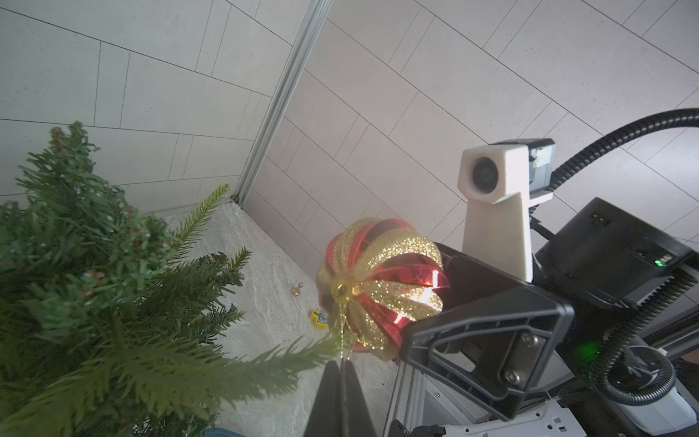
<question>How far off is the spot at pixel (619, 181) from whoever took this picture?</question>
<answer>about 50.9 cm</answer>
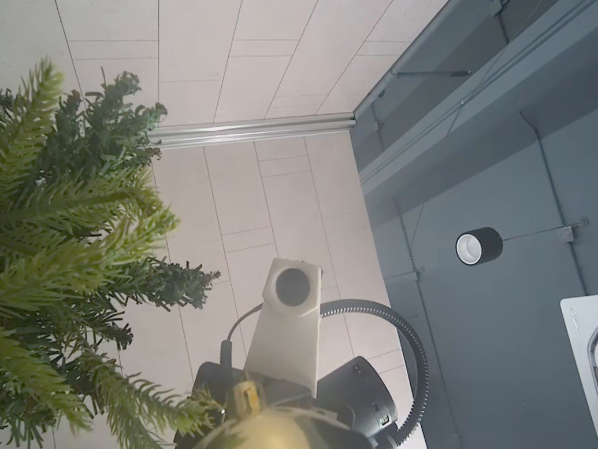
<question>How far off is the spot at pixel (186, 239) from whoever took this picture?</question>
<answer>about 82.8 cm</answer>
